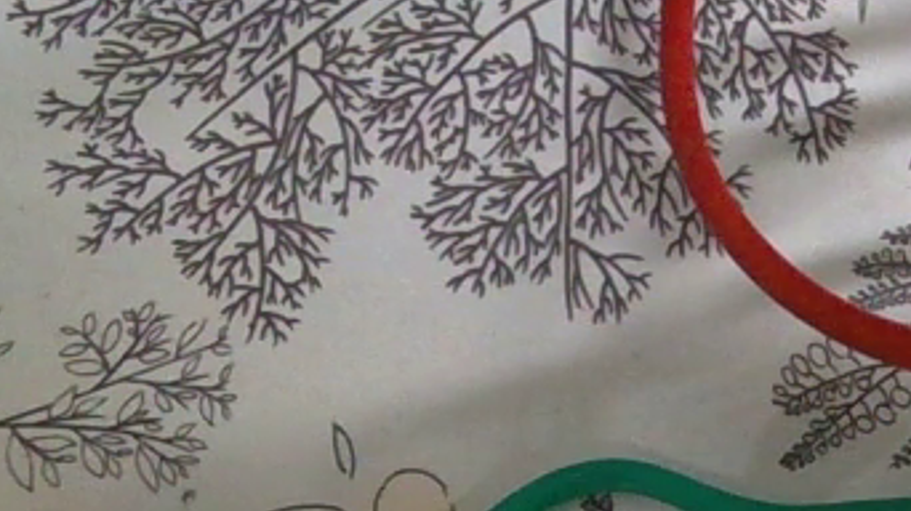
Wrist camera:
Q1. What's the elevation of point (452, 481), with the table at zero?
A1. 0.0 centimetres

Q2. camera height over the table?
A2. 10.0 centimetres

